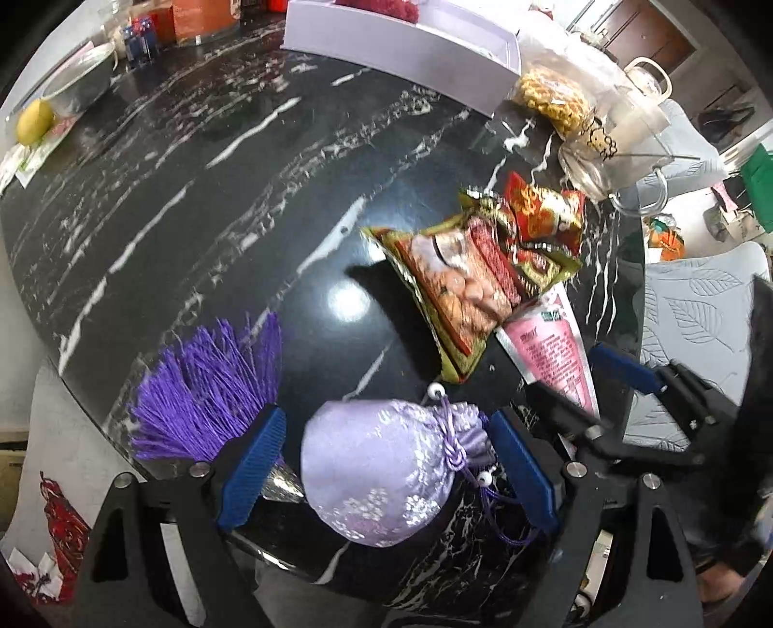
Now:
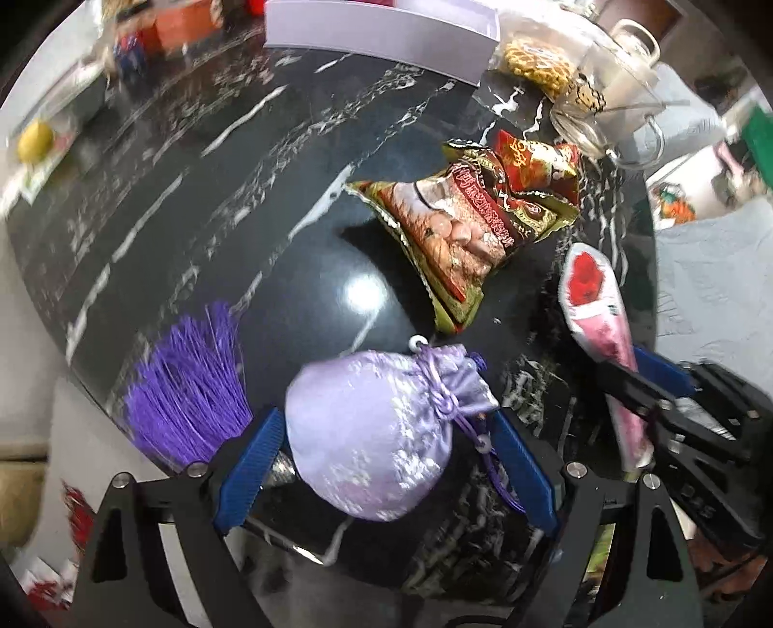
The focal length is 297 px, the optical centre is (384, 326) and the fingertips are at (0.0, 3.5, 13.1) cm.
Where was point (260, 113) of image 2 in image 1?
[271, 126]
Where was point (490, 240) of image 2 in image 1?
[499, 299]
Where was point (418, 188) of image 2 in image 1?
[436, 243]
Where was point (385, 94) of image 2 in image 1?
[401, 120]
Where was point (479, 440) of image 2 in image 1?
[478, 479]
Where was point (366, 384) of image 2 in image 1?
[393, 434]
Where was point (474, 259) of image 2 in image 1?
[483, 316]
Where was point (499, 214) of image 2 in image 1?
[510, 271]
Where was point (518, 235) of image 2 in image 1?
[525, 292]
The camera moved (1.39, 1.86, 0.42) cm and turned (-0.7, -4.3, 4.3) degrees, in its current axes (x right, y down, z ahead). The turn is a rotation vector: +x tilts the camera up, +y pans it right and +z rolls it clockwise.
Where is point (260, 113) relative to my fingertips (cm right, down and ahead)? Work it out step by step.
Same point in image 1: (271, 126)
Lens distortion: too large to triangulate
Estimated depth ≈ 15.4 cm
Right of the camera ≈ -8.7 cm
Down from the camera ≈ -14.9 cm
Offset = (right, down, depth) − fingertips = (-8.7, -14.9, 15.4) − (0.0, 3.5, 13.1) = (-8.7, -18.4, 2.3) cm
Would the fingertips close on that exact spot? no
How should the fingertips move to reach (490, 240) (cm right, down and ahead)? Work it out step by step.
Same point in image 1: (499, 299)
Lens distortion: too large to triangulate
Estimated depth ≈ 11.6 cm
Right of the camera ≈ 4.5 cm
Down from the camera ≈ -3.6 cm
Offset = (right, down, depth) − fingertips = (4.5, -3.6, 11.6) − (0.0, 3.5, 13.1) = (4.5, -7.1, -1.5) cm
Would the fingertips close on that exact spot? no
